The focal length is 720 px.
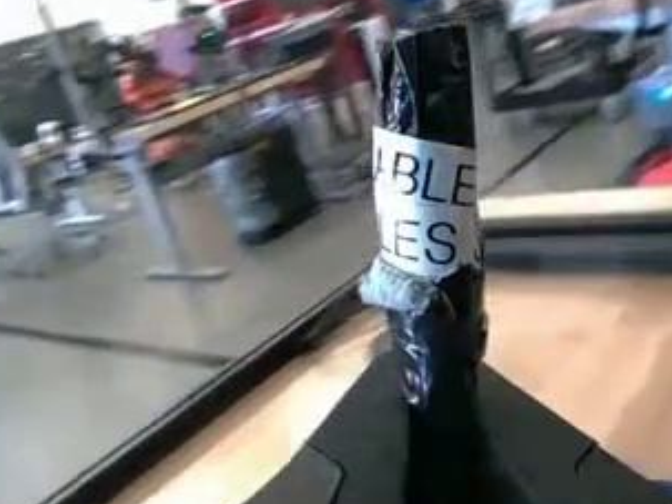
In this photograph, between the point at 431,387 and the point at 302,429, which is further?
the point at 302,429

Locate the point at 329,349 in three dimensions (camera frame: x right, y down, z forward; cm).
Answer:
(-0.4, 7.8, 57.3)

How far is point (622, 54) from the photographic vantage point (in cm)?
336.4

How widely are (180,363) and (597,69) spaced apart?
95.17 inches

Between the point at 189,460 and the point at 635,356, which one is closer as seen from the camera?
the point at 635,356

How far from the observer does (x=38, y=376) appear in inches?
117.36

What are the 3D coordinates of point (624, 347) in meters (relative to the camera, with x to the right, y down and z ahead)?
(0.180, 0.060, 0.439)

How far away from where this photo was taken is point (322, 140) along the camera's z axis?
13.234 feet

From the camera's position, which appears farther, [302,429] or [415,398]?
[302,429]

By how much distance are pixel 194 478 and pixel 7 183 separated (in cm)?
420.3

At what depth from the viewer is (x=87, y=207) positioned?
177.57 inches

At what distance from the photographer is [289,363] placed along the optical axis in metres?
0.57

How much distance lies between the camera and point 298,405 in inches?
19.79

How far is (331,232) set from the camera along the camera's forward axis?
136.75 inches

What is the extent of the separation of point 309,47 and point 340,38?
0.18 meters

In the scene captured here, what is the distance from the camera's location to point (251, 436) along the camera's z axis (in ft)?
1.58

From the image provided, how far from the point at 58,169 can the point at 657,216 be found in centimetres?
415.7
